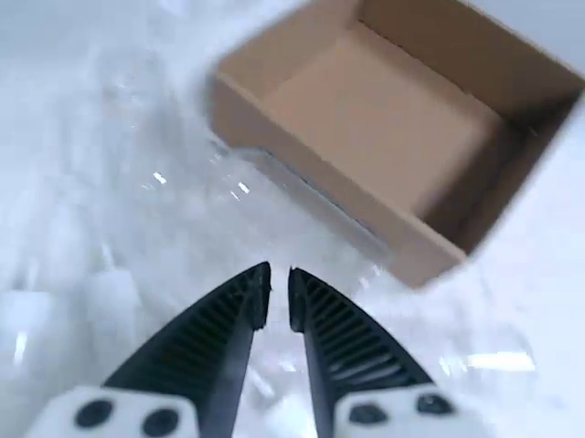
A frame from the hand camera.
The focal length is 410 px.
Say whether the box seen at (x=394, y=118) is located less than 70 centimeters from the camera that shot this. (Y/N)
Y.
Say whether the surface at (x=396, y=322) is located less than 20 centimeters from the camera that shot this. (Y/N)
N.
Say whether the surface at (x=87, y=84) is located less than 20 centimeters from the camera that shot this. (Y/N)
N.
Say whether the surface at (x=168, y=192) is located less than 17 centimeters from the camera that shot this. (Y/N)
N.
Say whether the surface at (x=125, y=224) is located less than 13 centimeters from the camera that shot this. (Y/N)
N.
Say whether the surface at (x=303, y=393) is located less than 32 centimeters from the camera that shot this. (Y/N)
Y.
